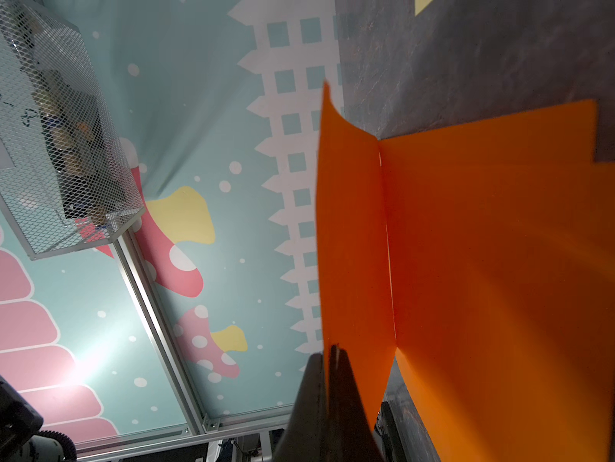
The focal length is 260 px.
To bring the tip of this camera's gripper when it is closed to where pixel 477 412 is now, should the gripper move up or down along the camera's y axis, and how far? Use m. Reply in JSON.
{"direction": "down", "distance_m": 0.032}

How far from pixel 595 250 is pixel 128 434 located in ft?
3.066

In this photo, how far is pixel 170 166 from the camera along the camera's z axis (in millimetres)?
455

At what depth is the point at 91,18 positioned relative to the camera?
379mm

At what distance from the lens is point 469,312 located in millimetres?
113

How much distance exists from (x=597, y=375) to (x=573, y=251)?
2.9 cm

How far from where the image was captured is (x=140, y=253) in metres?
0.508

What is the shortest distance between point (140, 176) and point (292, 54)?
316mm

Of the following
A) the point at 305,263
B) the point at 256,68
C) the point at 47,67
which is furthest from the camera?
the point at 305,263

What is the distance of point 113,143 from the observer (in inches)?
15.37

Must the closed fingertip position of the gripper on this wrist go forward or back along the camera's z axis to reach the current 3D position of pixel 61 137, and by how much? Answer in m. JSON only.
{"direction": "forward", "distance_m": 0.202}

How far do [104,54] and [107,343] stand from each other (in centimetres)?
51.7

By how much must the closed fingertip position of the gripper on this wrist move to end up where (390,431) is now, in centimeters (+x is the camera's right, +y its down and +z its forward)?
(9.9, 18.8, 23.0)

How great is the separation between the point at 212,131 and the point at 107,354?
0.511 m

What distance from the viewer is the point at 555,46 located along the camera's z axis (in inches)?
2.28

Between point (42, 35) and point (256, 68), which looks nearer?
point (42, 35)

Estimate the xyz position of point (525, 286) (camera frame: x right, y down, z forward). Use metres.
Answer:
(0.070, 0.016, 0.078)

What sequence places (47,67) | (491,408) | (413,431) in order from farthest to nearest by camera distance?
(47,67)
(413,431)
(491,408)

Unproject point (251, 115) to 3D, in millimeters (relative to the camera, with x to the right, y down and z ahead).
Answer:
(-90, -178, 427)

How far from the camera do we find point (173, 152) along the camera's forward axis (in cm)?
44.6

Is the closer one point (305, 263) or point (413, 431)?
point (413, 431)

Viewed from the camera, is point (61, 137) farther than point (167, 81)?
No

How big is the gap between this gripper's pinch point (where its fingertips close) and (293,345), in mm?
539

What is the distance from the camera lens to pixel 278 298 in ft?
1.812

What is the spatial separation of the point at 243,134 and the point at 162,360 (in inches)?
18.18

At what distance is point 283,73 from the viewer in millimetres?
406

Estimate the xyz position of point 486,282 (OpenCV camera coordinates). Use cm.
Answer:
(7.1, 1.9, 9.8)
